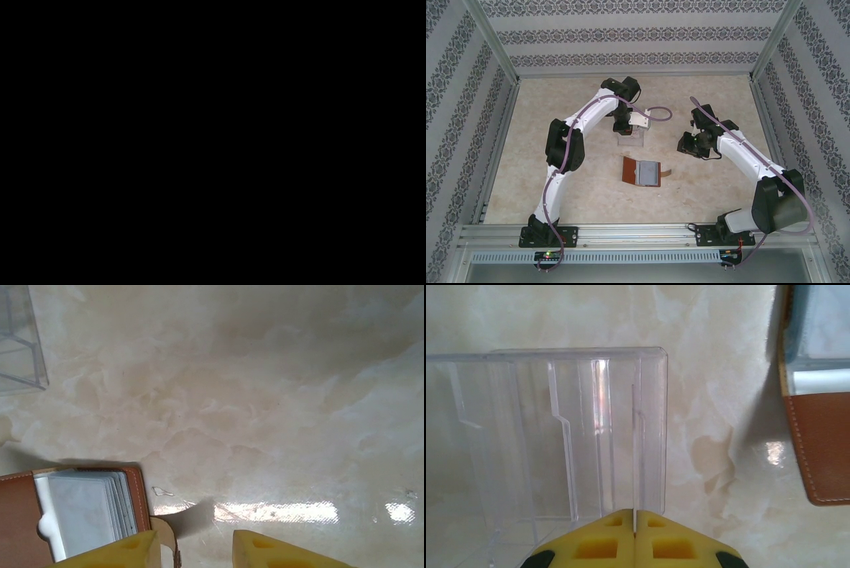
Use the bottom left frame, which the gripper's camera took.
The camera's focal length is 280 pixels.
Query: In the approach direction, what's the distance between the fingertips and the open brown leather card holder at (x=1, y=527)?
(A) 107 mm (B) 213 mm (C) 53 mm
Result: A
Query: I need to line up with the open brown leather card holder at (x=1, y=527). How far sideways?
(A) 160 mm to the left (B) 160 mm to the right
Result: A
